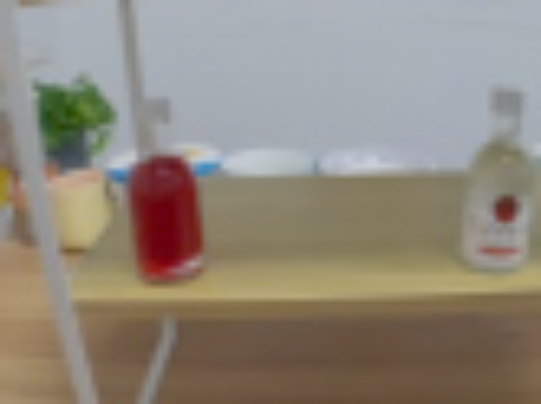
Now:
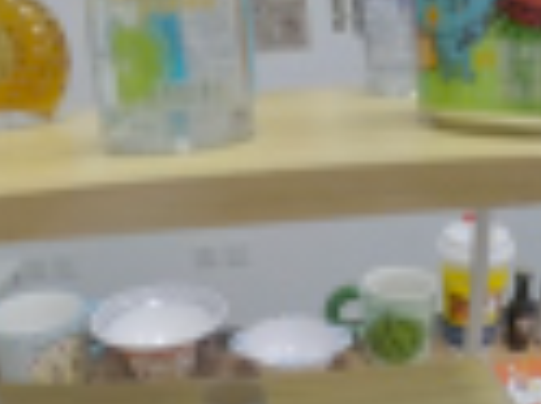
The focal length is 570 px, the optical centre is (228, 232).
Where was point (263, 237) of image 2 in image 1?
hidden
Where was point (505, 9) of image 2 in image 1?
out of view
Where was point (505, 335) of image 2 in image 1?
out of view
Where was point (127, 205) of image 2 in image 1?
out of view
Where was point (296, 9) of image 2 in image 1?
out of view
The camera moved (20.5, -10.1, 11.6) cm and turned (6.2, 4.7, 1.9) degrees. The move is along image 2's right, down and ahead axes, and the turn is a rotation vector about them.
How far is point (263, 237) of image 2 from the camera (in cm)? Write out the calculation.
In image 1: hidden, so can't triangulate
Estimated depth ≈ 208.9 cm
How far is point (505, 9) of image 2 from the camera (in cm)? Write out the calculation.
In image 1: out of view, so can't triangulate
Estimated depth ≈ 11.0 cm
